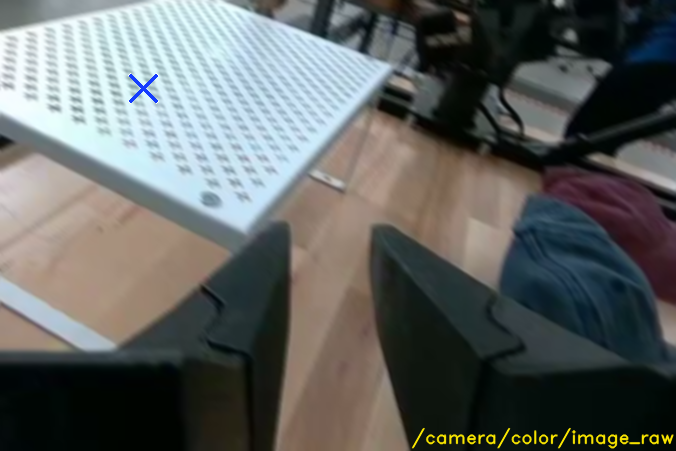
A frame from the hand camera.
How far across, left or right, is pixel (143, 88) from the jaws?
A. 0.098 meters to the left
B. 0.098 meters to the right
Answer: A. 0.098 meters to the left
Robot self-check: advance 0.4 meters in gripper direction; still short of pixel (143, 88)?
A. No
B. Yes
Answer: A. No
